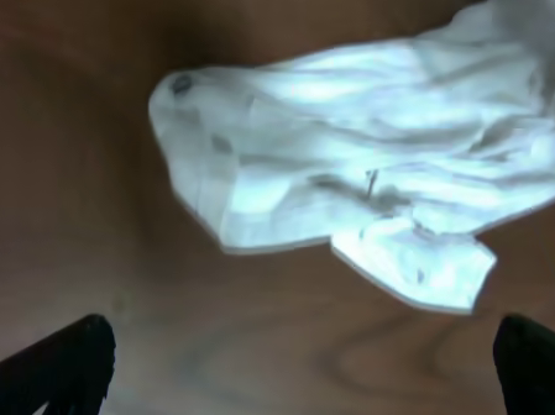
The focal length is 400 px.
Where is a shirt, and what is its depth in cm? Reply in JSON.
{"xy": [394, 156], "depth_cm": 35.7}
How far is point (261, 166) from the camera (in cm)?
31.3
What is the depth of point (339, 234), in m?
0.334
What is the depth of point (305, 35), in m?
0.364
